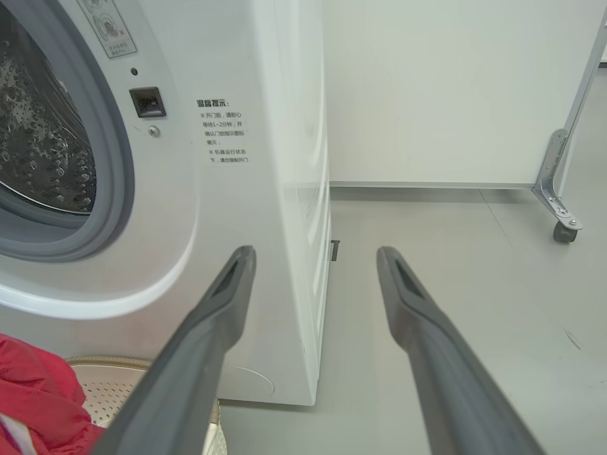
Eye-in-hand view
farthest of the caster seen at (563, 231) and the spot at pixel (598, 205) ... the spot at pixel (598, 205)
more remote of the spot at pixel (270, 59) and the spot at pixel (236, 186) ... the spot at pixel (236, 186)
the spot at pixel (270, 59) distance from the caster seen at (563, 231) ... 0.833 meters
